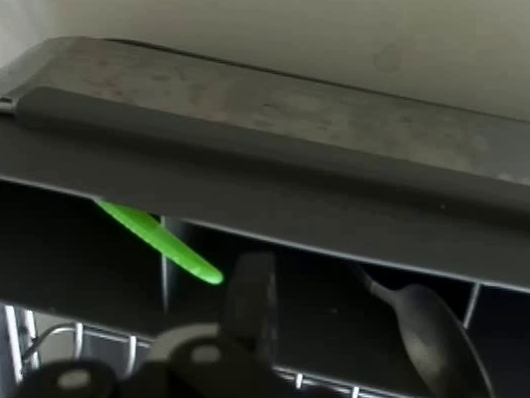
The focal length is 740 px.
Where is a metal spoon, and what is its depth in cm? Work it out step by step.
Pixel: (436, 340)
Opposite edges: (409, 358), (461, 325)
Size in the image = √((461 − 409)² + (358 − 325)²) = 62 px
Physical size ≈ 2.0 cm
Distance = focal length × physical size / size in the image = 740 × 2.0 / 62 = 23.9 cm
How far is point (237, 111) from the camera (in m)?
0.244
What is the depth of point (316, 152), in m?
0.224
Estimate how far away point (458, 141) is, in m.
0.248
